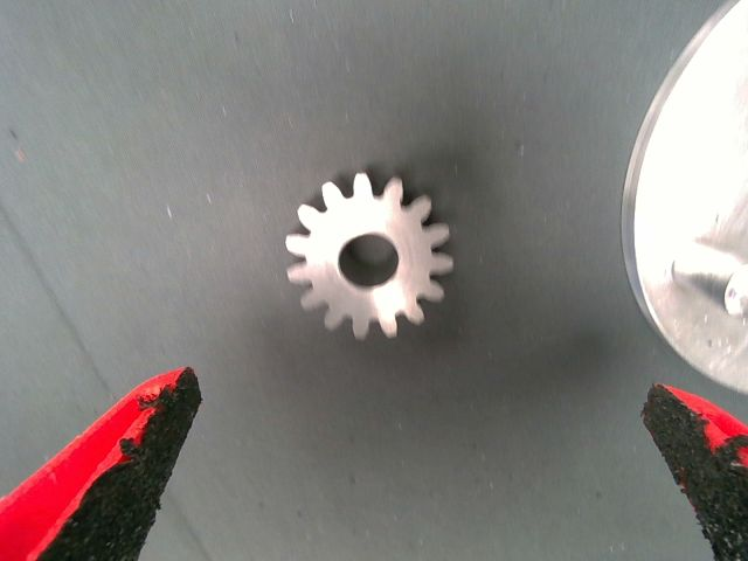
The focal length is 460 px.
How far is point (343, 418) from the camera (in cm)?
15.5
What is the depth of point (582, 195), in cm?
13.1
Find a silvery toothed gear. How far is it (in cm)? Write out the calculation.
Pixel: (362, 215)
Endpoints: (366, 175), (372, 320)
Span in the image = sqrt((372 - 366)**2 + (320 - 175)**2) = 145 px
Actual span ~ 3.6 cm
Distance = focal length * actual span / span in the image = 460 * 3.6 / 145 = 11.4 cm
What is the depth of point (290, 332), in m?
0.145
